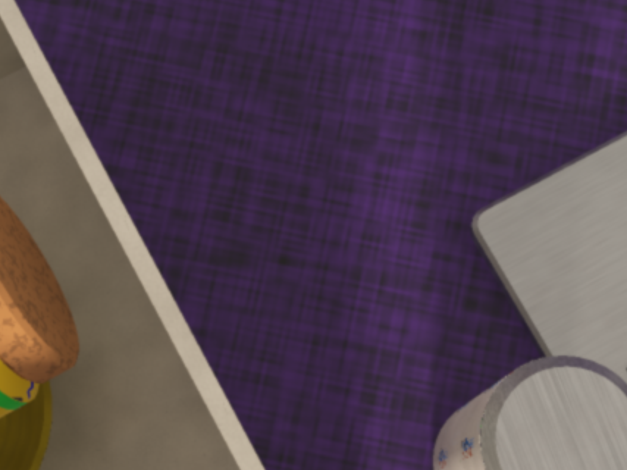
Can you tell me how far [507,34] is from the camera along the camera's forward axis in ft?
1.807

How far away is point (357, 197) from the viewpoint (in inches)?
20.94

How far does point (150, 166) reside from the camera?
533mm

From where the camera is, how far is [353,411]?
0.511 metres

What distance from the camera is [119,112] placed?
539mm

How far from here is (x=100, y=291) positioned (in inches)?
20.36
